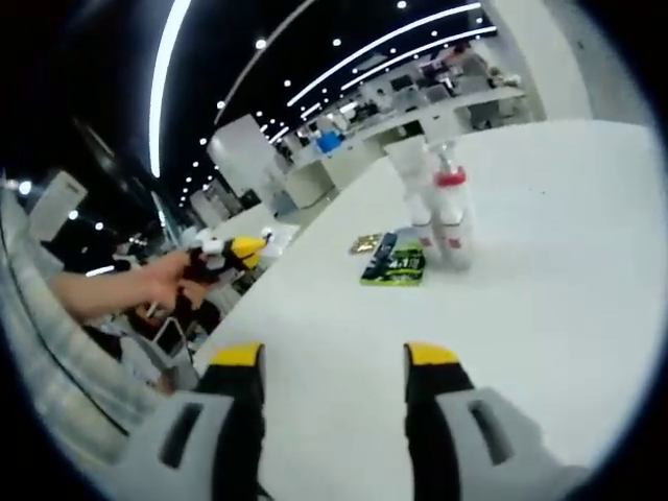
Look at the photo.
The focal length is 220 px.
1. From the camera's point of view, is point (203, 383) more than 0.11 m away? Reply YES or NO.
NO
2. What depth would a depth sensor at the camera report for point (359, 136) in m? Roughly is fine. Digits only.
2.83
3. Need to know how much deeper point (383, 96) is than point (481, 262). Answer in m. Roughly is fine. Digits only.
4.03
